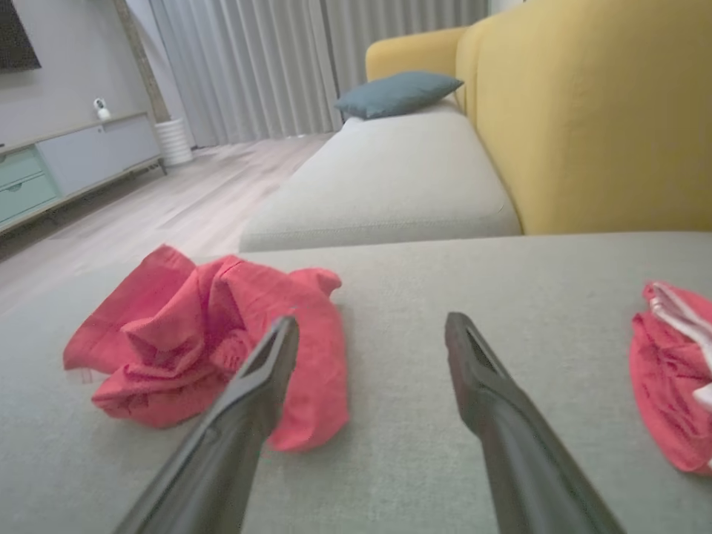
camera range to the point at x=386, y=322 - 0.34 m
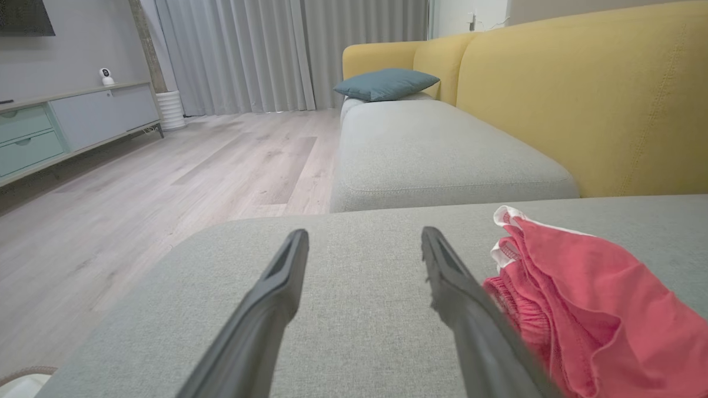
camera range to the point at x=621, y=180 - 0.57 m
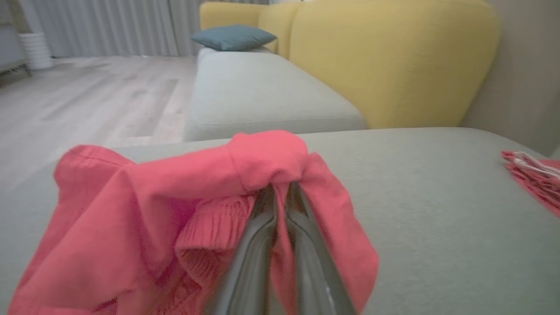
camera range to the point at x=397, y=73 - 0.60 m
